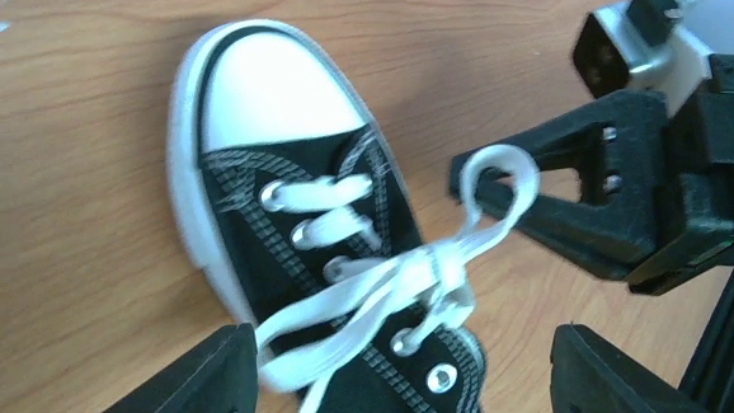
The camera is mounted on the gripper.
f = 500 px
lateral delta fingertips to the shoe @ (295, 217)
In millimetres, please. left: 37
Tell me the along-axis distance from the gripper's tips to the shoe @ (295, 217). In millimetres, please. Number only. 75
